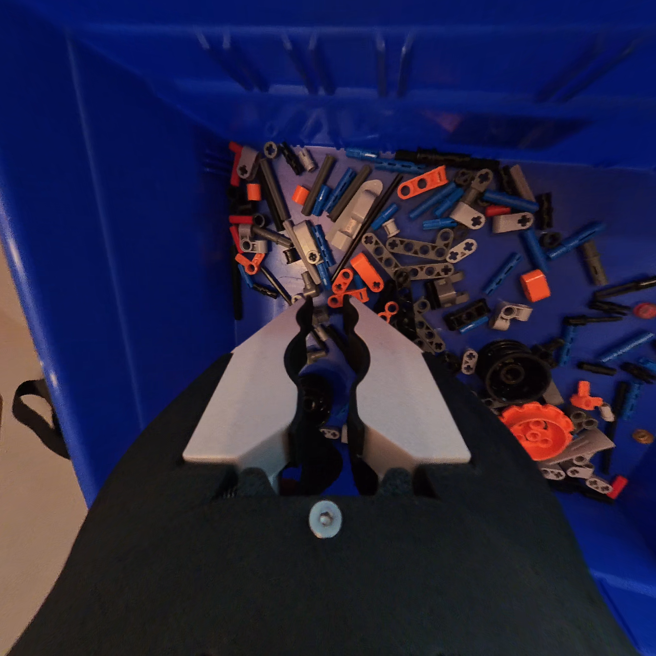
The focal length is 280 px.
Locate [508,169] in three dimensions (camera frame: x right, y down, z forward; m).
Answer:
(0.082, -0.072, 0.125)

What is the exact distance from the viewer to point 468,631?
0.038 m

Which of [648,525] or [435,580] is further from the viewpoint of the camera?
[648,525]

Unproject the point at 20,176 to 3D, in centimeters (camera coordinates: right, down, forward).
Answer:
(-8.4, -4.1, 7.5)

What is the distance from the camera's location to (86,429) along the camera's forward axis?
105 mm

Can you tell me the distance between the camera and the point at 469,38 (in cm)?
6.4

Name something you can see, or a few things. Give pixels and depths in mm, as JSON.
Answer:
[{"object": "blue bin", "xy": [124, 213], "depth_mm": 103}, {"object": "orange link", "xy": [342, 280], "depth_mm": 155}]

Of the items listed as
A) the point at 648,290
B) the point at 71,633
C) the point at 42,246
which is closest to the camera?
the point at 71,633

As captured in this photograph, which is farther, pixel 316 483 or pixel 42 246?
pixel 316 483

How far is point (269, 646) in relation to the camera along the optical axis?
0.120ft

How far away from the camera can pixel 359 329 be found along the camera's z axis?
0.348ft

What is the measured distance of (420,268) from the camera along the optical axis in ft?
0.485

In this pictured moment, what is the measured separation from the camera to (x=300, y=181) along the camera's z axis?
15.0 cm

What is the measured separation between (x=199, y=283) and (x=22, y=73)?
0.286 ft

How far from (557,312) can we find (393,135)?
4.84 inches

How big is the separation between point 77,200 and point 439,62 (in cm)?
11.5

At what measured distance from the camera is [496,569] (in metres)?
0.043

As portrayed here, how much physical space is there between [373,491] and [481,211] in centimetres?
16.6
